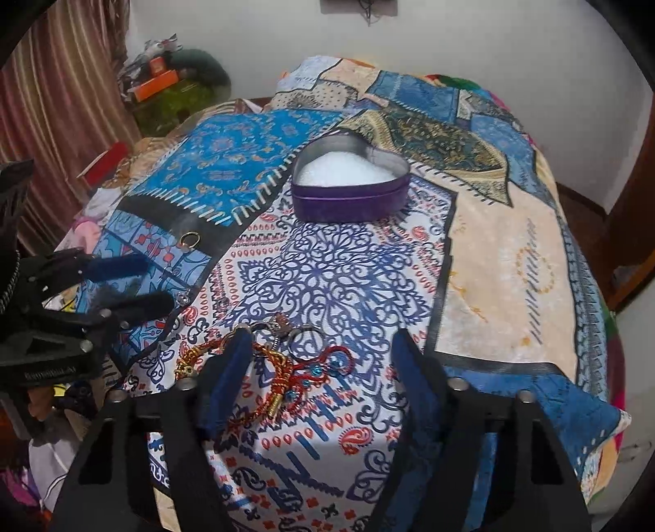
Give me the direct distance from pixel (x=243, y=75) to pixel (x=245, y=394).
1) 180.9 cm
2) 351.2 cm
1
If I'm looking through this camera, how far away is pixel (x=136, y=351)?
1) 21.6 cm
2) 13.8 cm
2
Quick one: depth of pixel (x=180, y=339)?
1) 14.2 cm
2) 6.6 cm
1
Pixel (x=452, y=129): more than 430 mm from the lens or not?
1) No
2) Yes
1
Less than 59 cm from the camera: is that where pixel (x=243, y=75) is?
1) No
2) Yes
1
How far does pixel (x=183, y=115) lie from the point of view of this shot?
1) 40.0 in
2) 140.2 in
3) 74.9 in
1
